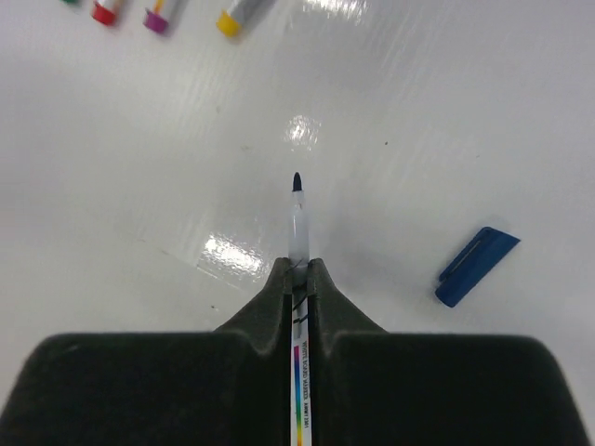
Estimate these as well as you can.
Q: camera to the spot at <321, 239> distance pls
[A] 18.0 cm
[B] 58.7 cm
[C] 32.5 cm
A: [A] 18.0 cm
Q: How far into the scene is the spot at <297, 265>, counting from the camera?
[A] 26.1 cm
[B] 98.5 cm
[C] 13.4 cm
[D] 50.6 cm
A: [C] 13.4 cm
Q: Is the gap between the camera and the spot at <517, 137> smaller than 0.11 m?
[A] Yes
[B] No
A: [B] No
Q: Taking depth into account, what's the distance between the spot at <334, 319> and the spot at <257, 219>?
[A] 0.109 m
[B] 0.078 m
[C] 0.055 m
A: [A] 0.109 m
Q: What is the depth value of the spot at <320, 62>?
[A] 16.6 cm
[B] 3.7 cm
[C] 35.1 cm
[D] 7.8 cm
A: [A] 16.6 cm
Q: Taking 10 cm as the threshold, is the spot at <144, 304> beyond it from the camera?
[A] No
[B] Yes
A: [B] Yes
